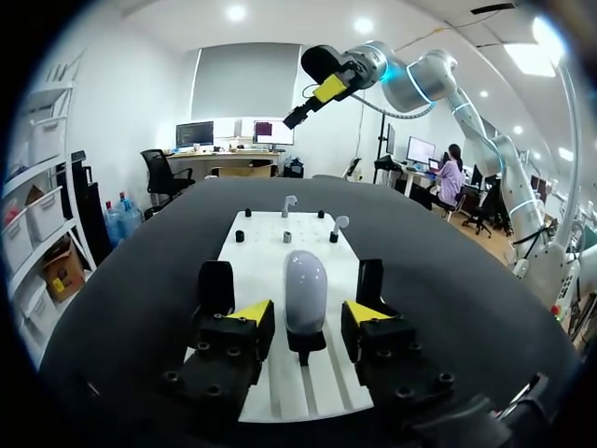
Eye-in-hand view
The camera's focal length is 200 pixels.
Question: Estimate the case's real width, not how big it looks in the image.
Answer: ~2.2cm

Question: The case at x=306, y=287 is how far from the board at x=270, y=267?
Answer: ~10.7cm

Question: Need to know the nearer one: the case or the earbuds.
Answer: the case

